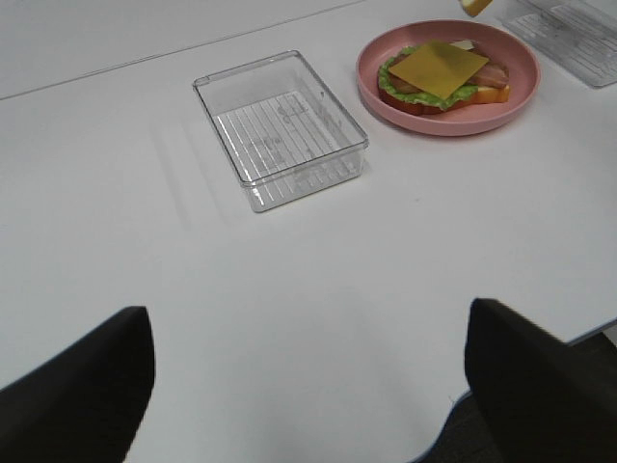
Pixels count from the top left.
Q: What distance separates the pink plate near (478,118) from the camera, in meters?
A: approx. 0.539 m
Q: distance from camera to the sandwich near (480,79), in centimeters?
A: approx. 54.7 cm
